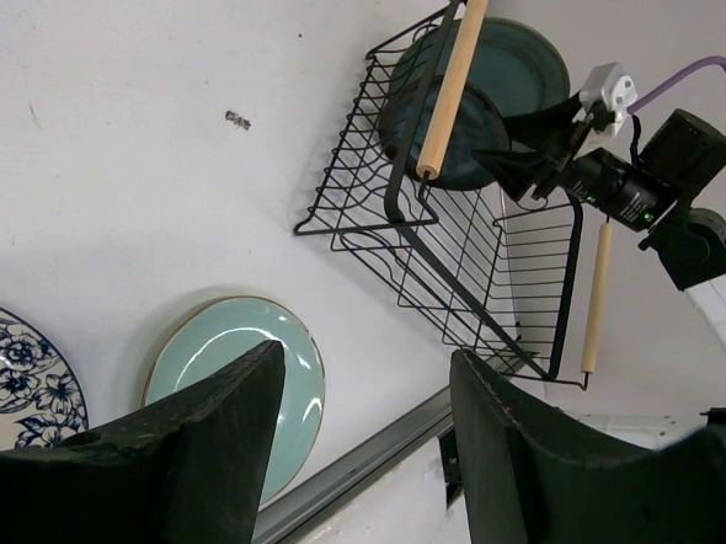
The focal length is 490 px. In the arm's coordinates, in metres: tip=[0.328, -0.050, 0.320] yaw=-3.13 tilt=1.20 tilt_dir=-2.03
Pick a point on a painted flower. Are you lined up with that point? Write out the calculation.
Painted flower: pixel (48, 430)
Going straight down, the gripper lands at: (54, 346)
Offset right in the picture ≈ -0.003 m
Offset up in the picture ≈ -0.058 m
Picture right, in the arm's axes = (cos(yaw), sin(yaw)) = (cos(-3.13), sin(-3.13)) = (-1.000, -0.012)
Picture up, in the arm's axes = (-sin(yaw), cos(yaw)) = (0.012, -1.000)
Move = offset right × picture right + offset up × picture up = -0.003 × (-1.000, -0.012) + (-0.058) × (0.012, -1.000) = (0.002, 0.058) m
Goal = tip + move = (0.328, -0.050) + (0.002, 0.058) = (0.330, 0.008) m
Distance to move = √(0.002² + 0.058²) = 0.058 m
Lined up (within 0.02 m)? 0.058 ≥ 0.02, so no
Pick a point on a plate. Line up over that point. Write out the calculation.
Plate: pixel (227, 326)
Going straight down, the gripper lands at: (54, 346)
Offset right in the picture ≈ 0.133 m
Offset up in the picture ≈ 0.019 m
Picture right, in the arm's axes = (cos(yaw), sin(yaw)) = (cos(-3.13), sin(-3.13)) = (-1.000, -0.012)
Picture up, in the arm's axes = (-sin(yaw), cos(yaw)) = (0.012, -1.000)
Move = offset right × picture right + offset up × picture up = 0.133 × (-1.000, -0.012) + 0.019 × (0.012, -1.000) = (-0.133, -0.021) m
Goal = tip + move = (0.328, -0.050) + (-0.133, -0.021) = (0.195, -0.071) m
Distance to move = √((-0.133)² + (-0.021)²) = 0.135 m
Lined up already (within 0.02 m)? 0.135 ≥ 0.02, so no
